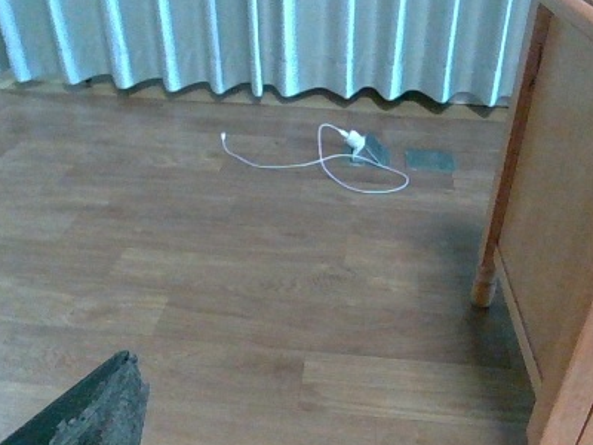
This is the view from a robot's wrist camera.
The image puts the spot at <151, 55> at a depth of 1761 mm.
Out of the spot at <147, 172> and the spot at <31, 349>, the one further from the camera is the spot at <147, 172>.
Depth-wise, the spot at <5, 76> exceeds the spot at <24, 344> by 965 mm.
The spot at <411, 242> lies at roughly 1144 mm from the camera.
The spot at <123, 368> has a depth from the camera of 92 mm.
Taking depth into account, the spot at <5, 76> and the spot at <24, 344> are 1245 mm apart.
